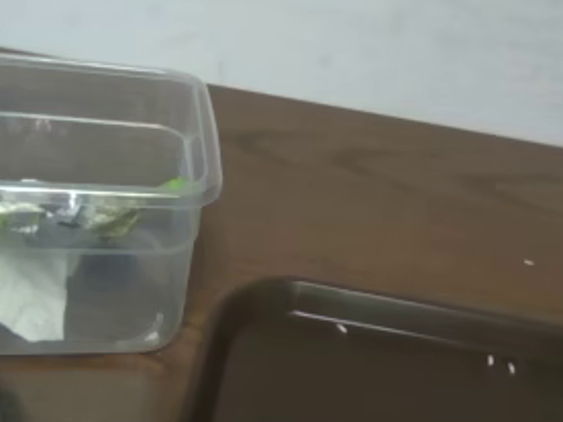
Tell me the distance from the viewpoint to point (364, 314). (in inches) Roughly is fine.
Approximately 15 in.
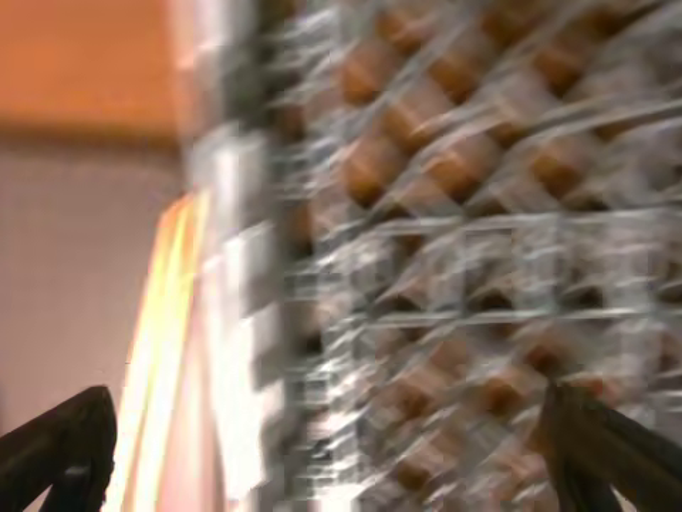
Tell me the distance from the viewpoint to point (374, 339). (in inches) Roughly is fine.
Approximately 11 in.
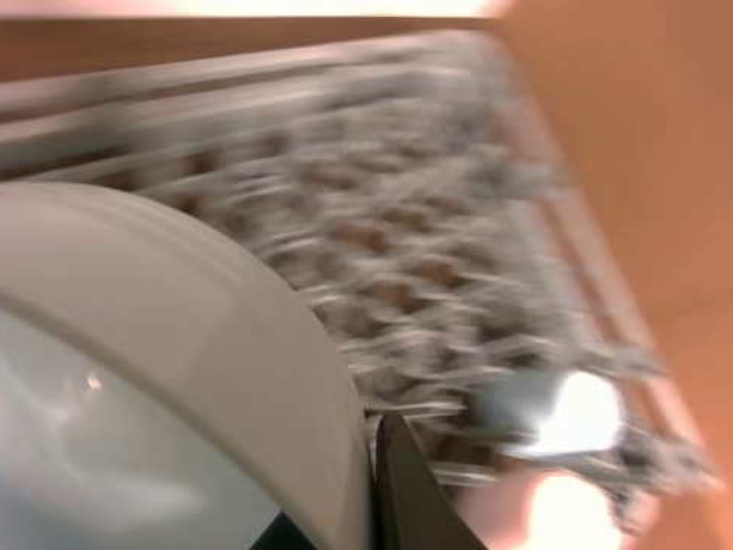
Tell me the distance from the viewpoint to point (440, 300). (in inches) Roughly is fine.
Approximately 18 in.
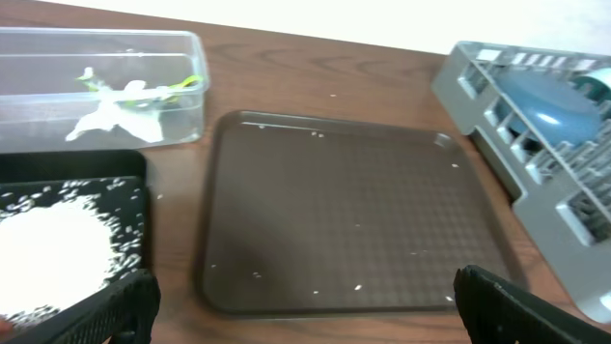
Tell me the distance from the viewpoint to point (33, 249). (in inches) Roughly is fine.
Approximately 12 in.
